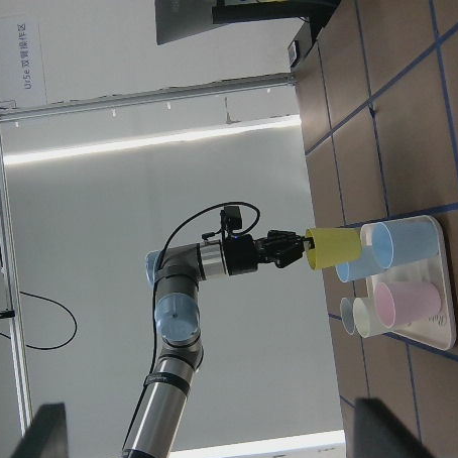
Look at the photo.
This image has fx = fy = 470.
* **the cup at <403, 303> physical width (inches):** 2.7
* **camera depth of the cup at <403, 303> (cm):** 75.2
